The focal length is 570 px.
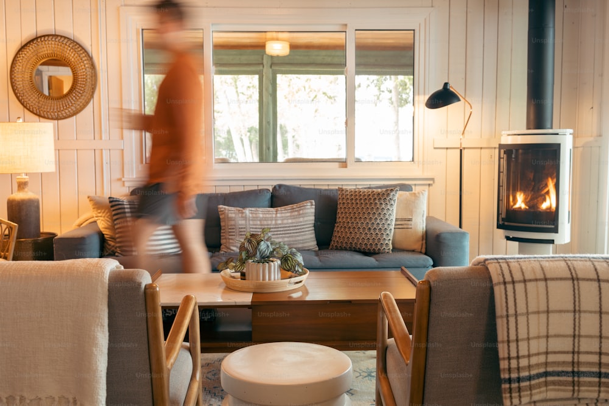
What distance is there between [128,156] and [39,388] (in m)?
3.44

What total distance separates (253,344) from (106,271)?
4.27ft

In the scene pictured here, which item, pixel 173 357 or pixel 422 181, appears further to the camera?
pixel 422 181

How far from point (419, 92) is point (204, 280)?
2.58 m

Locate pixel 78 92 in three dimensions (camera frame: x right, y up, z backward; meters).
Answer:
(-1.83, 0.89, -4.61)

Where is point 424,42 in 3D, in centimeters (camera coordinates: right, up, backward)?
(99, 132, -468)

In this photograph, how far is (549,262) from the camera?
150 cm

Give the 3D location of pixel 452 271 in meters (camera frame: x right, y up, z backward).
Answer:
(0.39, -0.18, -1.49)

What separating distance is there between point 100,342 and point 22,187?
10.8 feet

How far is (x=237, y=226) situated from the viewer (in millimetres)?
4047

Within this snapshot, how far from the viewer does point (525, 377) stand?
1468mm

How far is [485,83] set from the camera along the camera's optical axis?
4723 millimetres

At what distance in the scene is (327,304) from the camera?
2.65 metres

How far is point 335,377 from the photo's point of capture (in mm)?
1947

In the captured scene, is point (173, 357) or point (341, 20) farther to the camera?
point (341, 20)

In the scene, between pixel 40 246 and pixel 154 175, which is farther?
pixel 40 246

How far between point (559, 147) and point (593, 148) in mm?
550

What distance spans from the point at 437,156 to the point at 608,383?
3397mm

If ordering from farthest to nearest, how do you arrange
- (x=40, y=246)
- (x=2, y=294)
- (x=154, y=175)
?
(x=40, y=246)
(x=154, y=175)
(x=2, y=294)

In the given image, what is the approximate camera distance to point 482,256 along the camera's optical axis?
1.58 m

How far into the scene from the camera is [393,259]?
3797 millimetres

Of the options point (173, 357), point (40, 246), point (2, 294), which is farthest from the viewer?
point (40, 246)

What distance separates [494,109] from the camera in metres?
4.74
